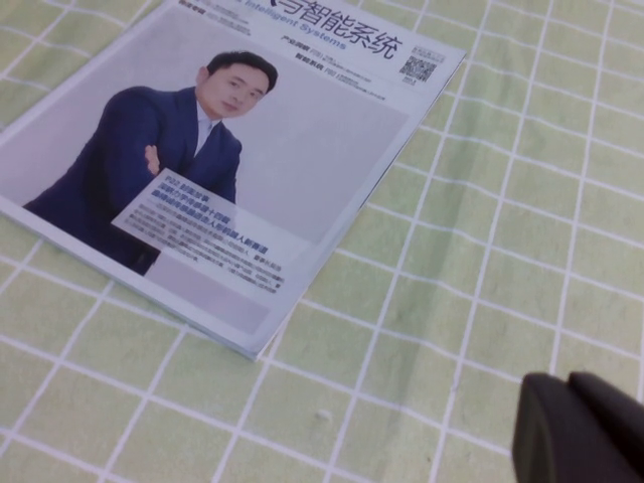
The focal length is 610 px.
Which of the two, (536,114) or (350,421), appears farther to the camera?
(536,114)

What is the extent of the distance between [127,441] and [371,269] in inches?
6.32

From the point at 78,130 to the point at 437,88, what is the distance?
249 millimetres

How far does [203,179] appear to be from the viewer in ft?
1.247

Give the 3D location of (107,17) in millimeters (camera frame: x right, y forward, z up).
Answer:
(-155, 449, 173)

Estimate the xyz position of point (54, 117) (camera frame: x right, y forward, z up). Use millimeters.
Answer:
(-170, 394, 88)

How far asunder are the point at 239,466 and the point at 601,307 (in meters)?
0.225

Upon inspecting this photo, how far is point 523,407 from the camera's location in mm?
114

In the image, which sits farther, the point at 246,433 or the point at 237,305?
the point at 237,305

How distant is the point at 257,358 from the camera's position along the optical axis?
32.2 centimetres

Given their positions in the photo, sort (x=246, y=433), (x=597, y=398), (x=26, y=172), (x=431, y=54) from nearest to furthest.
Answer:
(x=597, y=398), (x=246, y=433), (x=26, y=172), (x=431, y=54)

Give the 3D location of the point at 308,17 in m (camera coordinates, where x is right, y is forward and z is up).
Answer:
(-0.009, 0.473, 0.183)

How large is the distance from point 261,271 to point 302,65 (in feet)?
0.576

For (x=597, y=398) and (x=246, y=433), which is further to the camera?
(x=246, y=433)

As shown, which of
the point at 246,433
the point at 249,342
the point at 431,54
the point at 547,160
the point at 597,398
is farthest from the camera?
the point at 431,54

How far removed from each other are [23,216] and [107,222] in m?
0.046

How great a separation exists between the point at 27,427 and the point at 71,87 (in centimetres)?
22.7

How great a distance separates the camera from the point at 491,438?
0.313 metres

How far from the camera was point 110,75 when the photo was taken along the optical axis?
0.417m

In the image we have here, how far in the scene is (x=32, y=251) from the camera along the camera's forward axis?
1.122 ft

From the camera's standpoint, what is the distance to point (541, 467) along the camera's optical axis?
10.0 cm

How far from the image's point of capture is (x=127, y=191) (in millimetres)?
369

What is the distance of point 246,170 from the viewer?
38.7 cm
